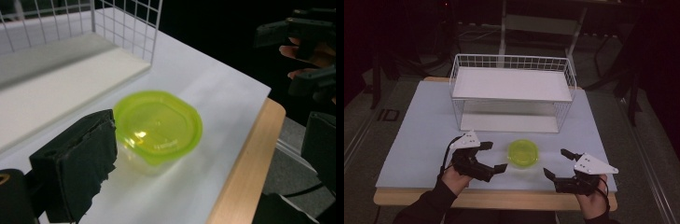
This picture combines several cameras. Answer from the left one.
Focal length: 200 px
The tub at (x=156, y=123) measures 0.103 m across.
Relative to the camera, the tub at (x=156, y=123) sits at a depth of 0.237 m.
